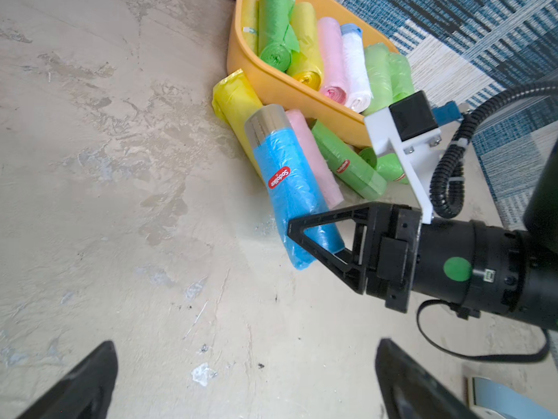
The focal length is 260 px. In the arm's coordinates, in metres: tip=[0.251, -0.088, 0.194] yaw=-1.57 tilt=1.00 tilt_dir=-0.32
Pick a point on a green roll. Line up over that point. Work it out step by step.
Green roll: at (362, 175)
Where the gripper would land: (160, 344)
Offset right in the picture ≈ 0.250 m
Offset up in the picture ≈ 0.205 m
Picture right, in the arm's axes = (cos(yaw), sin(yaw)) = (cos(-1.57), sin(-1.57)) = (0.001, -1.000)
Picture up, in the arm's axes = (-sin(yaw), cos(yaw)) = (1.000, 0.001)
Move = offset right · picture right + offset up · picture up = 0.250 · (0.001, -1.000) + 0.205 · (1.000, 0.001) = (0.205, -0.250) m
New position = tip + move = (0.251, -0.088) + (0.205, -0.250) = (0.456, -0.338) m
Distance to move = √(0.205² + (-0.250)²) = 0.323 m
Lined up before moving (within 0.02 m)? 0.323 ≥ 0.02, so no
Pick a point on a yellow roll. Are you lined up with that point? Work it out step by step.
Yellow roll: at (237, 101)
Where the gripper would land: (160, 344)
Offset right in the picture ≈ 0.047 m
Offset up in the picture ≈ 0.248 m
Picture right, in the arm's axes = (cos(yaw), sin(yaw)) = (cos(-1.57), sin(-1.57)) = (0.001, -1.000)
Picture up, in the arm's axes = (-sin(yaw), cos(yaw)) = (1.000, 0.001)
Move = offset right · picture right + offset up · picture up = 0.047 · (0.001, -1.000) + 0.248 · (1.000, 0.001) = (0.248, -0.047) m
New position = tip + move = (0.251, -0.088) + (0.248, -0.047) = (0.499, -0.135) m
Distance to move = √(0.248² + (-0.047)²) = 0.252 m
Lined up (within 0.02 m)? 0.252 ≥ 0.02, so no
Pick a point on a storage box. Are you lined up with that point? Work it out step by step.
Storage box: at (276, 78)
Where the gripper would land: (160, 344)
Offset right in the picture ≈ 0.087 m
Offset up in the picture ≈ 0.277 m
Picture right, in the arm's axes = (cos(yaw), sin(yaw)) = (cos(-1.57), sin(-1.57)) = (0.001, -1.000)
Picture up, in the arm's axes = (-sin(yaw), cos(yaw)) = (1.000, 0.001)
Move = offset right · picture right + offset up · picture up = 0.087 · (0.001, -1.000) + 0.277 · (1.000, 0.001) = (0.277, -0.087) m
New position = tip + move = (0.251, -0.088) + (0.277, -0.087) = (0.528, -0.175) m
Distance to move = √(0.277² + (-0.087)²) = 0.290 m
Lined up (within 0.02 m)? 0.290 ≥ 0.02, so no
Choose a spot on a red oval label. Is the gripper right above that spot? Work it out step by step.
Red oval label: at (280, 177)
Where the gripper would land: (160, 344)
Offset right in the picture ≈ 0.078 m
Offset up in the picture ≈ 0.135 m
Picture right, in the arm's axes = (cos(yaw), sin(yaw)) = (cos(-1.57), sin(-1.57)) = (0.001, -1.000)
Picture up, in the arm's axes = (-sin(yaw), cos(yaw)) = (1.000, 0.001)
Move = offset right · picture right + offset up · picture up = 0.078 · (0.001, -1.000) + 0.135 · (1.000, 0.001) = (0.135, -0.078) m
New position = tip + move = (0.251, -0.088) + (0.135, -0.078) = (0.386, -0.166) m
Distance to move = √(0.135² + (-0.078)²) = 0.156 m
Lined up (within 0.02 m)? 0.156 ≥ 0.02, so no
